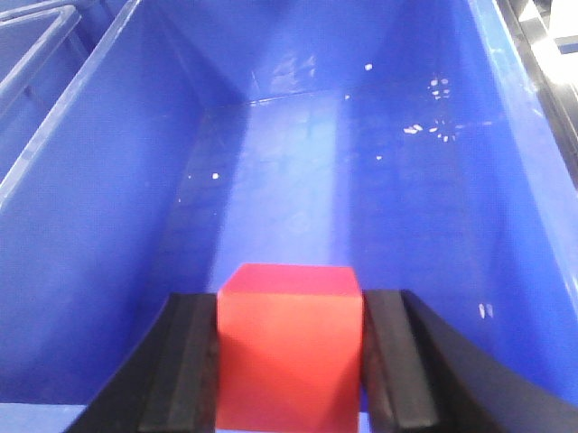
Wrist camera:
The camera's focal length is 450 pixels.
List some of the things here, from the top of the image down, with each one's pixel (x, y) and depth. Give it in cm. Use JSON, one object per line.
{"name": "blue plastic bin", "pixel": [41, 51], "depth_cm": 51.2}
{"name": "blue plastic bin", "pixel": [409, 144], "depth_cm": 48.7}

